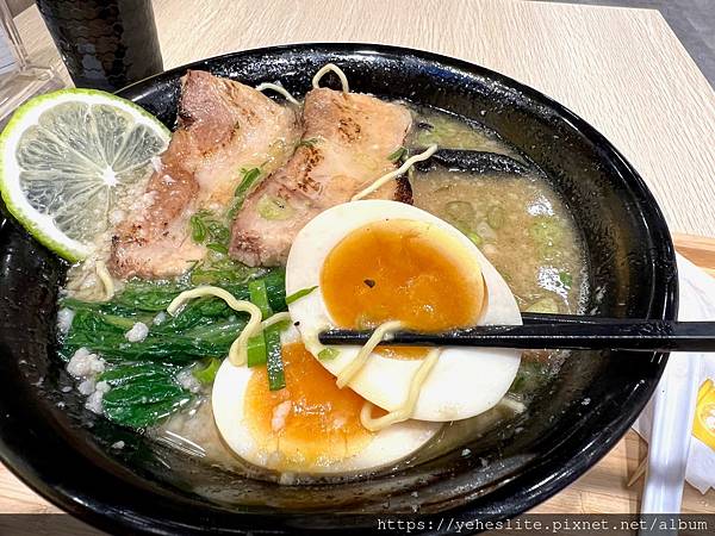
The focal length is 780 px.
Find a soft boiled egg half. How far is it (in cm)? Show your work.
Pixel: (403, 291)
Edges: (310, 222), (503, 396)
Size in pixels = sqrt((503 - 310)**2 + (396 - 222)**2) = 260 px
Actual size ~ 5.8 cm
Depth = focal length * actual size / size in pixels = 780 * 5.8 / 260 = 17.4 cm
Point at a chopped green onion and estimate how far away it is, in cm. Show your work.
Pixel: (274, 359)
Edges: (272, 325), (277, 390)
Size in pixels = sqrt((277 - 272)**2 + (390 - 325)**2) = 65 px
Actual size ~ 1.4 cm
Depth = focal length * actual size / size in pixels = 780 * 1.4 / 65 = 16.8 cm
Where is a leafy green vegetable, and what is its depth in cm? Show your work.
Pixel: (166, 336)
Edges: (66, 336), (285, 307)
Size in pixels = sqrt((285 - 66)**2 + (336 - 307)**2) = 221 px
Actual size ~ 5.1 cm
Depth = focal length * actual size / size in pixels = 780 * 5.1 / 221 = 18.0 cm
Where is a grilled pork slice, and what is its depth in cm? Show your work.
Pixel: (200, 173)
Edges: (124, 275), (257, 92)
Size in pixels = sqrt((257 - 124)**2 + (275 - 92)**2) = 226 px
Actual size ~ 6.1 cm
Depth = focal length * actual size / size in pixels = 780 * 6.1 / 226 = 21.1 cm
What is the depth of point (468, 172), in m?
0.221
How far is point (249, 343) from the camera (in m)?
0.171
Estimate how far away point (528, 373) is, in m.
0.179
